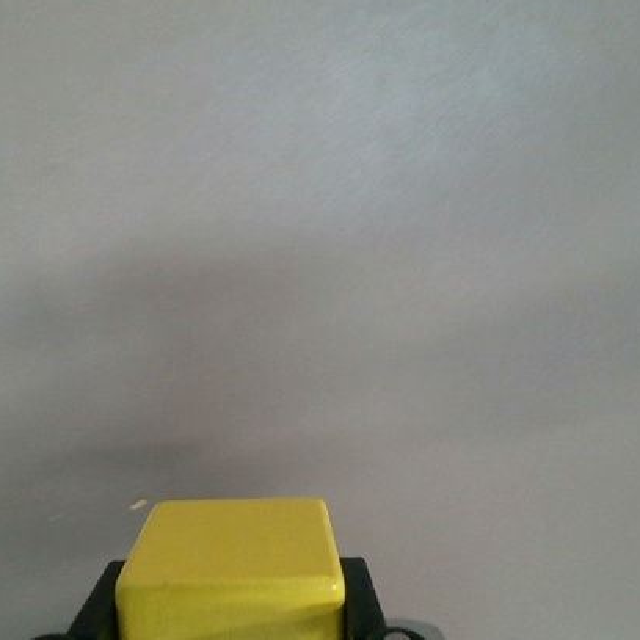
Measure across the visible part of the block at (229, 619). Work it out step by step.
Real size: about 4.9 cm
Endpoints: (118, 619), (342, 619)
Apparent size = 342 - 118 = 224 px
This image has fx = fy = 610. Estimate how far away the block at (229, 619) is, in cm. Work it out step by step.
Distance from the camera = focal length * real size / apparent size = 610 * 4.9 / 224 = 13.3 cm
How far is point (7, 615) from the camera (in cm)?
33.9
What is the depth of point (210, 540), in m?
0.153
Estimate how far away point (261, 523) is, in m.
0.161
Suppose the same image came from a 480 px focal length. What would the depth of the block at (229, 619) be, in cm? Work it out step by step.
Distance from the camera = focal length * real size / apparent size = 480 * 4.9 / 224 = 10.5 cm
